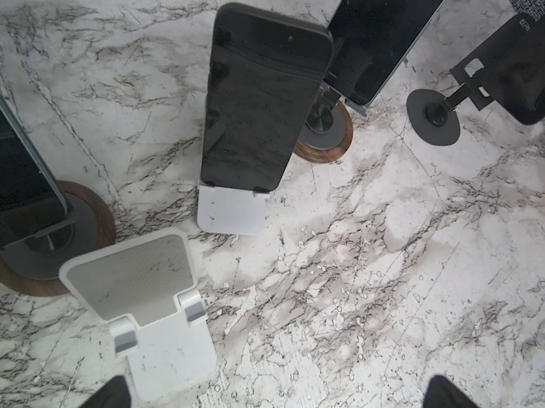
What's the length of the vector from the empty white stand at (146, 299) to the point at (394, 140)? Report lengths in centimetres. Just the number. 33
Of the two, the point at (232, 348) and the point at (22, 178), which is closest to the camera? point at (22, 178)
Check whether the distance from the camera to the empty white stand at (146, 299) is below 30 cm. (yes/no) Yes.
I want to know how far the point at (36, 210) is from the point at (22, 178). Report lengths in centimetres. Just the number. 2
